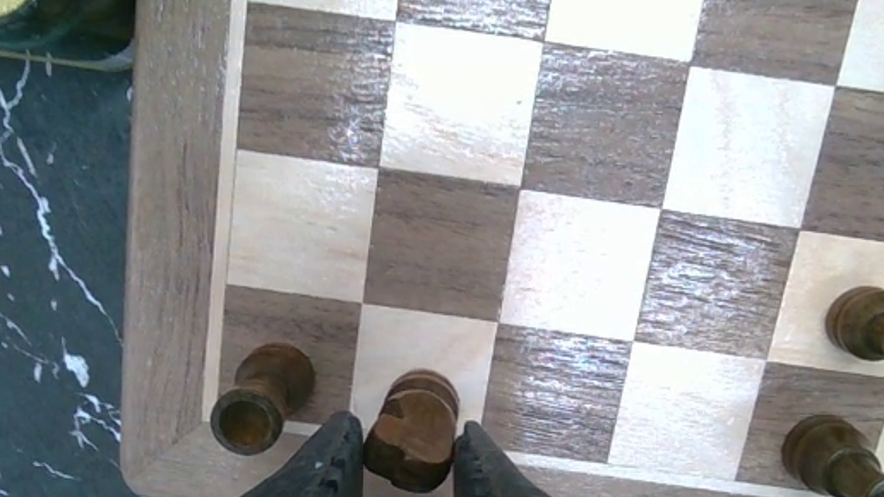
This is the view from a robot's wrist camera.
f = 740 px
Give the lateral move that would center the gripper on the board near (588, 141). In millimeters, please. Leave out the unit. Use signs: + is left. -38
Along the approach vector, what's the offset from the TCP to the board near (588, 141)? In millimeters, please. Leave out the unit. 51
